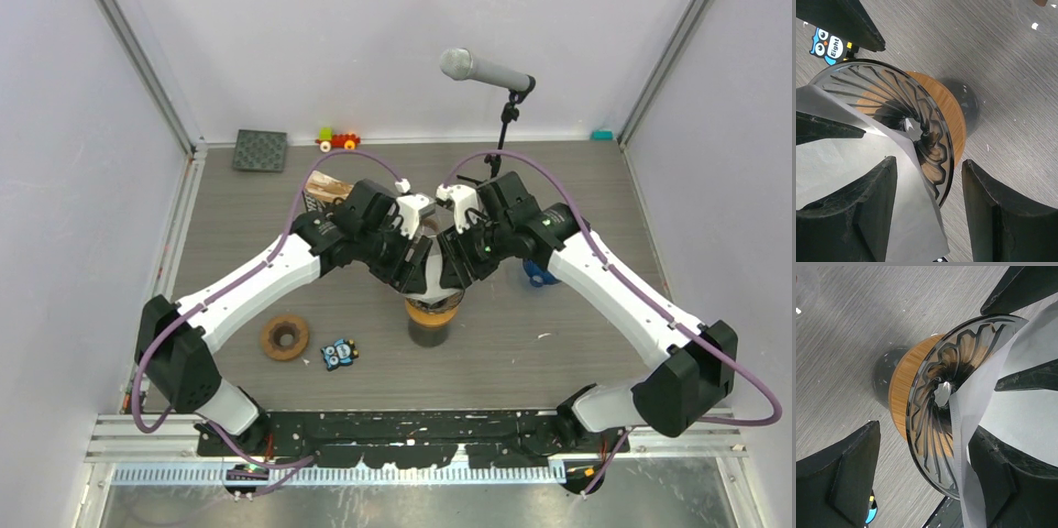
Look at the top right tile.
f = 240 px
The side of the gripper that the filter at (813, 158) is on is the left.
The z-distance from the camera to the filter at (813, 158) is 139 mm.
